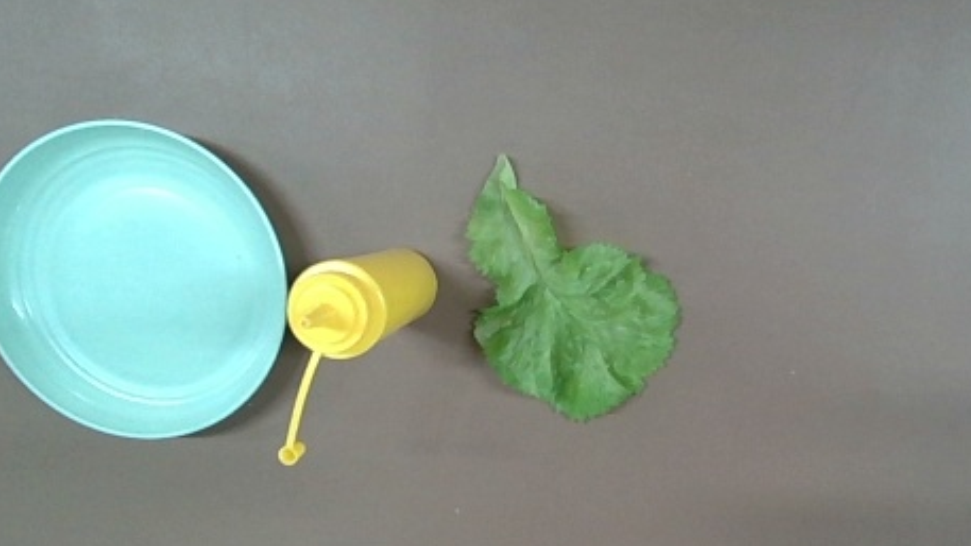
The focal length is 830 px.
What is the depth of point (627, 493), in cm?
55.6
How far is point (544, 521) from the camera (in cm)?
56.2
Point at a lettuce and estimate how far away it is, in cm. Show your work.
Pixel: (568, 315)
Opposite edges: (468, 242), (648, 376)
Apparent size = sqrt((648 - 468)^2 + (376 - 242)^2) = 224 px
True size: about 14.3 cm
Distance from the camera = focal length * true size / apparent size = 830 * 14.3 / 224 = 53.0 cm
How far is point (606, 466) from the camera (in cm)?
55.2
